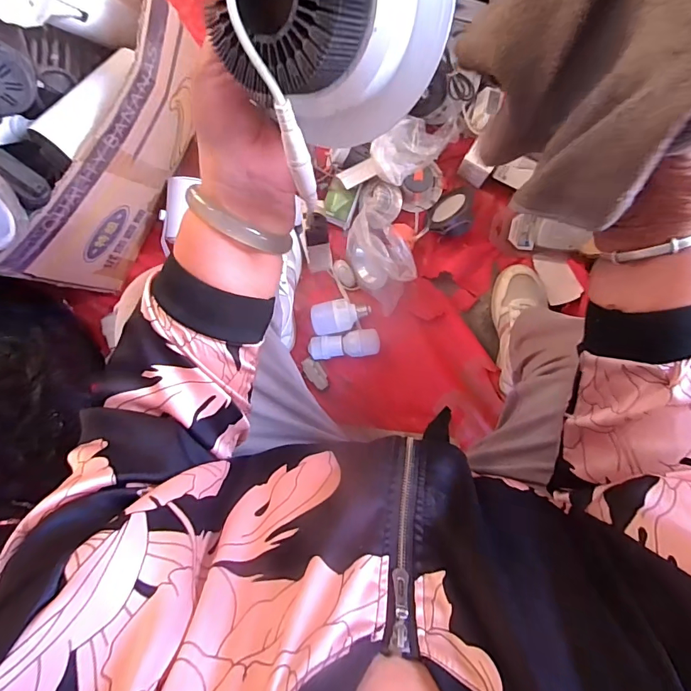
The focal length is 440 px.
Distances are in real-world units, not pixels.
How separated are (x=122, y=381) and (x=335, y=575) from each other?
0.195 m

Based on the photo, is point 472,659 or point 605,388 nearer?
point 472,659

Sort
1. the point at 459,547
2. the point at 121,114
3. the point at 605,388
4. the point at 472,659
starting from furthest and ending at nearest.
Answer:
the point at 121,114
the point at 605,388
the point at 459,547
the point at 472,659

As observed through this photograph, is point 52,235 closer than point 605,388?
No

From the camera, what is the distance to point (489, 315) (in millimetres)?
822

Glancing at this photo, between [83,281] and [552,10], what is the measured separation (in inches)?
29.55

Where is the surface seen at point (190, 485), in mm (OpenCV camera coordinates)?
(-92, 83, 260)

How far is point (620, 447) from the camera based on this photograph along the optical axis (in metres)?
0.296

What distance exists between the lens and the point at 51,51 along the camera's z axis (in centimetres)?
59.4

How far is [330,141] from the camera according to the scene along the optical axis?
248 millimetres

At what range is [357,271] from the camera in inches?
31.53

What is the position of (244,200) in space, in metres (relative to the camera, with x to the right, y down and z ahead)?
(-0.063, -0.091, 0.275)

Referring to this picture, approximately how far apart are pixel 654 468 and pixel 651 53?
239 millimetres

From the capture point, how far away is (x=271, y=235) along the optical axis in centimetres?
29.1

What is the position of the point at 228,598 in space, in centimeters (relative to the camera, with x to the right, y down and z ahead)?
(-5.8, 12.6, 21.7)

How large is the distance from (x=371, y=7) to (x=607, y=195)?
0.494 feet

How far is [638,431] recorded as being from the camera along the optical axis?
288mm

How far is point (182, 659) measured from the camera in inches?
7.17

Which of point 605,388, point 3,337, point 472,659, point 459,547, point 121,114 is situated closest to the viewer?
point 472,659

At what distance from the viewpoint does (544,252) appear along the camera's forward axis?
2.565 ft

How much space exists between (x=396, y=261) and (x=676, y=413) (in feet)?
1.655

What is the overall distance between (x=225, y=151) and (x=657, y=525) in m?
0.329

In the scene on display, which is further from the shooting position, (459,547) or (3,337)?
(3,337)
